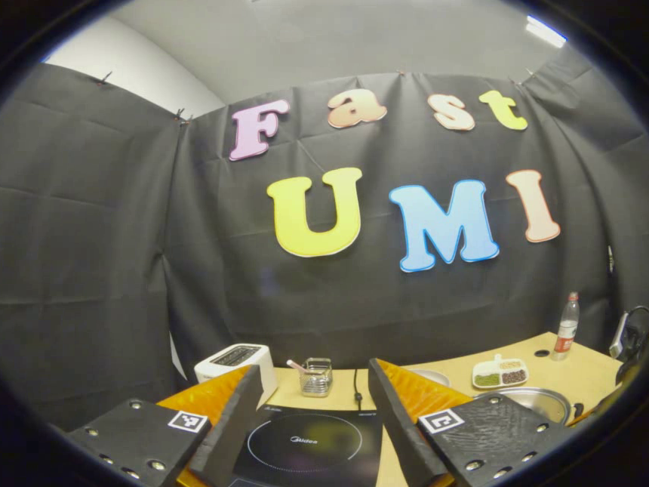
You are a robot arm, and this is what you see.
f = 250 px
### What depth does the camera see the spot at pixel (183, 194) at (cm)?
93.4

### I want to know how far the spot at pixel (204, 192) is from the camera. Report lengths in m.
0.939

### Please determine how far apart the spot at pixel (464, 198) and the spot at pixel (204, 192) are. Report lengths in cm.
105.0

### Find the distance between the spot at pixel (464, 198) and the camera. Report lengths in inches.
30.2

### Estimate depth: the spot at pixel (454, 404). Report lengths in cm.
7.7

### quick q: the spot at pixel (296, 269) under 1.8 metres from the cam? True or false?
true

